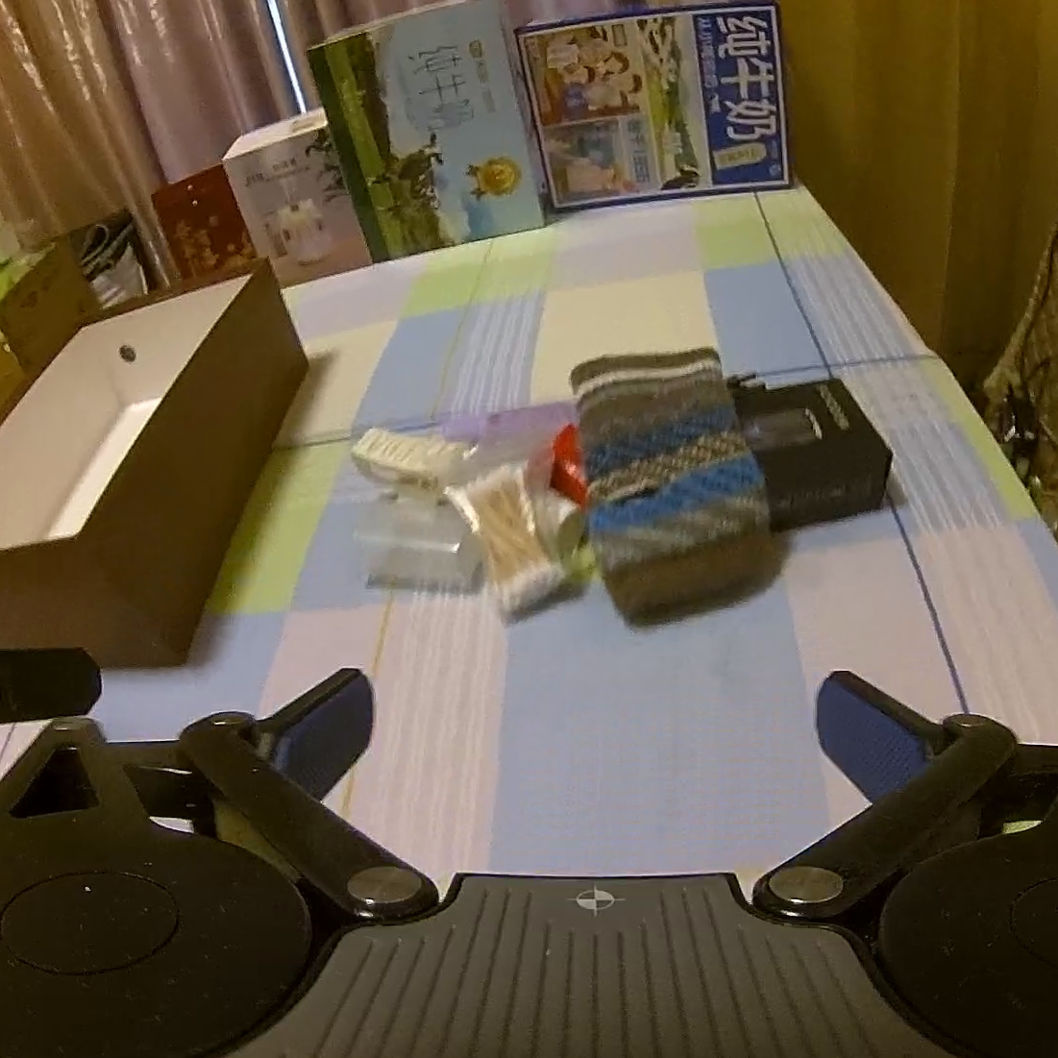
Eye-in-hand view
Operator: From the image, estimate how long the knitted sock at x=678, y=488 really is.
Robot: 136 mm
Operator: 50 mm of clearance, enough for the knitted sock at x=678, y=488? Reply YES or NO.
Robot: NO
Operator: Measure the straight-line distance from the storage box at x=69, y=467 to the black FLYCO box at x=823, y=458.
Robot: 642 mm
